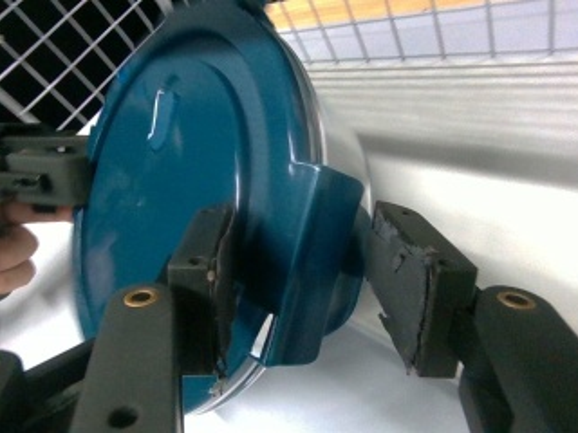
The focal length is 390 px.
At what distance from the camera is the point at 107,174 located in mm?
183

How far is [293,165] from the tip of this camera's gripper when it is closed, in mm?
30

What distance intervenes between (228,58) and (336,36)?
223mm

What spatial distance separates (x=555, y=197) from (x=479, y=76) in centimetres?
8.6

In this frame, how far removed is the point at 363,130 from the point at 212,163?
13.1cm

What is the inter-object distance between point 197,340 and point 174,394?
24 mm

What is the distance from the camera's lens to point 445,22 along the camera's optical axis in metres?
0.251

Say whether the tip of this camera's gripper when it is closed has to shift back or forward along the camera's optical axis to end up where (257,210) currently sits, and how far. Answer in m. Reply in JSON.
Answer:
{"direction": "back", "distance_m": 0.018}

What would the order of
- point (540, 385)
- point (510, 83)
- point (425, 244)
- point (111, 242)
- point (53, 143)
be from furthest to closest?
1. point (53, 143)
2. point (510, 83)
3. point (111, 242)
4. point (425, 244)
5. point (540, 385)

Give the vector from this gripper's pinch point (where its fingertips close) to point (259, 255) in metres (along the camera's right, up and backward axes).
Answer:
(-0.009, -0.003, 0.019)

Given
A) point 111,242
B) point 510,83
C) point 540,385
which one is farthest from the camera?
point 510,83

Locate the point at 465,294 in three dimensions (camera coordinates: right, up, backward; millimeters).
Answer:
(31, -14, -72)

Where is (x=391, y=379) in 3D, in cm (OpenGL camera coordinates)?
(3.9, -6.2, -15.2)

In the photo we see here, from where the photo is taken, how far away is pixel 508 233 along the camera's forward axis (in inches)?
5.92

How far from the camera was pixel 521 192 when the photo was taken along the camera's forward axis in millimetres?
158

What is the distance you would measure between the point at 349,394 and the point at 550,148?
127 millimetres

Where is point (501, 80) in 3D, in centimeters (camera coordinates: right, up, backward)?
(10.4, 6.7, -19.9)

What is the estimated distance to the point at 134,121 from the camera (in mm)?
169

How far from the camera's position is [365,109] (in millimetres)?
234

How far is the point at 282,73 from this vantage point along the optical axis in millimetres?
95

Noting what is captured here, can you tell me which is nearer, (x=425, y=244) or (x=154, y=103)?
(x=425, y=244)

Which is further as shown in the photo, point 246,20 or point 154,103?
point 154,103

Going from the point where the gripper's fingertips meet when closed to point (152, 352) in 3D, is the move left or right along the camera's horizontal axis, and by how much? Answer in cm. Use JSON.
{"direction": "left", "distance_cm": 2.1}

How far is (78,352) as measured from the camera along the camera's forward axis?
0.207 feet

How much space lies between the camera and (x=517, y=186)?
0.525 ft

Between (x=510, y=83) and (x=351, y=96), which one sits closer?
(x=510, y=83)
